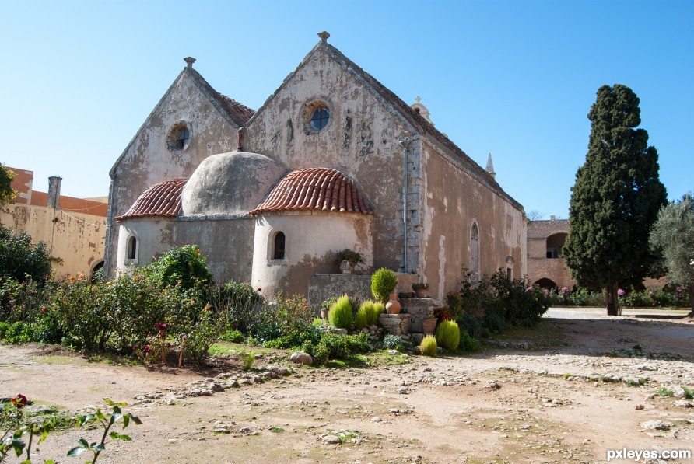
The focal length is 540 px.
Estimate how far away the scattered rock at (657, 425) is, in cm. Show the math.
Edge pixels: (640, 424), (671, 425)
True span ≈ 34.7 cm
Span in pixels = sqrt((671 - 640)^2 + (425 - 424)^2) = 31 px
Depth = focal length * true span / span in pixels = 540 * 34.7 / 31 = 604.5 cm
